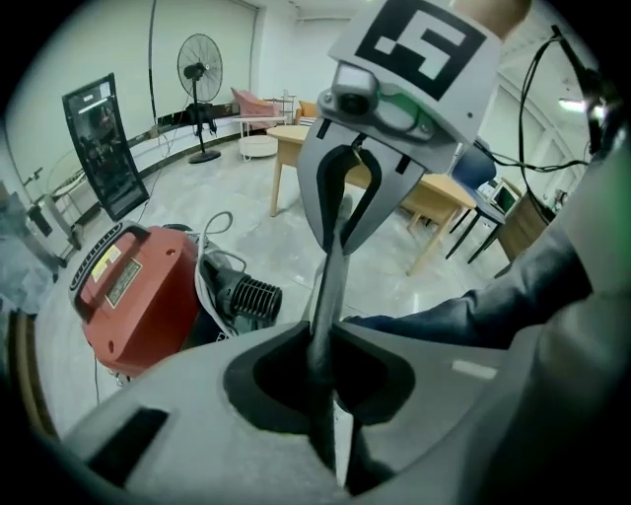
- range to the surface at column 192, row 225 (inches): 29
- range to the surface at column 247, row 281 (inches): 7
- the surface at column 290, row 229 depth value (inches): 32
- the surface at column 354, row 223 z distance from camera (inches): 5
- camera-to-surface at column 228, row 178 distance (inches): 45
- shallower of the surface at column 383, row 288 and the surface at column 422, row 216: surface at column 383, row 288
- est. distance the surface at column 247, row 281 to the surface at column 354, row 223 (inches): 6
